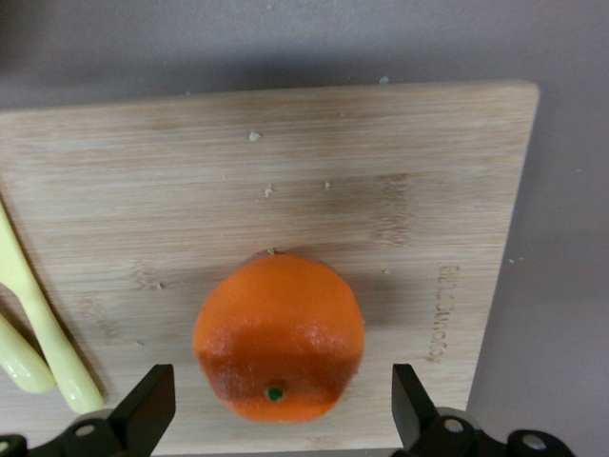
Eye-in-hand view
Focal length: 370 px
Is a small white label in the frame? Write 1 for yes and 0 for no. 0
